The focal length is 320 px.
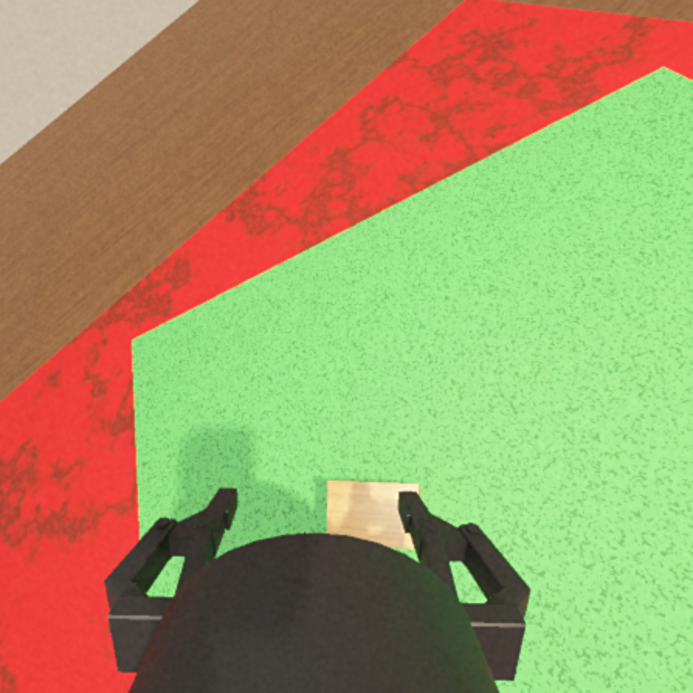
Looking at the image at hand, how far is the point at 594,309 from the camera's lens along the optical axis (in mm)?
256

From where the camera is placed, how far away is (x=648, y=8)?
1500 millimetres

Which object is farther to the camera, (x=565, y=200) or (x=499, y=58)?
(x=499, y=58)

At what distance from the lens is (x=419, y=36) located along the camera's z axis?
1.845 metres

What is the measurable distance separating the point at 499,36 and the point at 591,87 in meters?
0.148

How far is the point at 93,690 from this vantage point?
0.737ft

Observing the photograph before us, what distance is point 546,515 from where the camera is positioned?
21.4 cm

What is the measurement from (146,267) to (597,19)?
1879 millimetres

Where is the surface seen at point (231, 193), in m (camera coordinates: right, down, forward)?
(-0.661, -0.859, 1.712)

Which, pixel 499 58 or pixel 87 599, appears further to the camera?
pixel 499 58

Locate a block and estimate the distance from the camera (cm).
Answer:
(368,512), 19.8 cm

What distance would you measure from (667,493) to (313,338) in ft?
0.831

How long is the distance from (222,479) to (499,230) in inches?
12.87

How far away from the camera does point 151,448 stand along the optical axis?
29.2cm

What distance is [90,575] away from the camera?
0.258m

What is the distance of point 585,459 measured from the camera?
0.221 m

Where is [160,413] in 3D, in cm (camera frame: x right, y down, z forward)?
(-19.1, 6.6, 30.5)

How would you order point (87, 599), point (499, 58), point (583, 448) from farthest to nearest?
1. point (499, 58)
2. point (87, 599)
3. point (583, 448)
